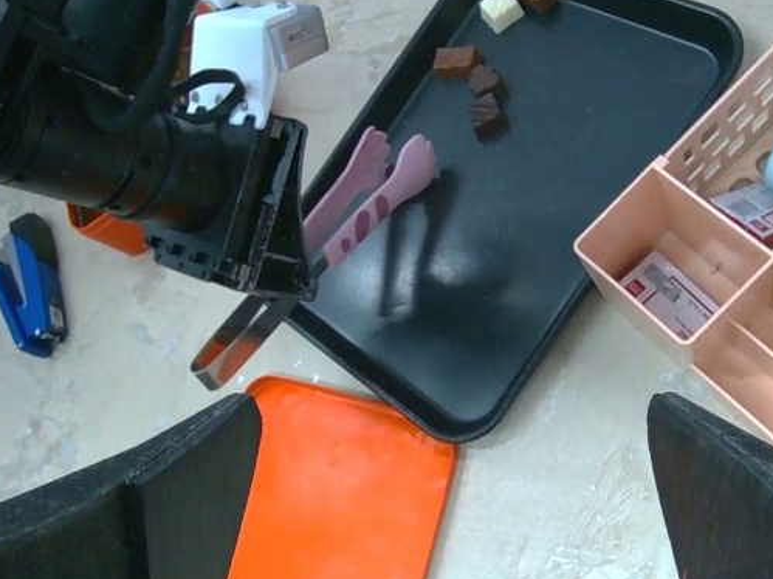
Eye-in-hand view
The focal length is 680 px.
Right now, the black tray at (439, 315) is 34.2 cm from the gripper tips.
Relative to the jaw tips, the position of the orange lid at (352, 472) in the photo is lower.
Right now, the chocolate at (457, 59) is 44.1 cm from the gripper tips.
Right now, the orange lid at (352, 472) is 35.0 cm from the gripper tips.
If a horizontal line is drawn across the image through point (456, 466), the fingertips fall above it.
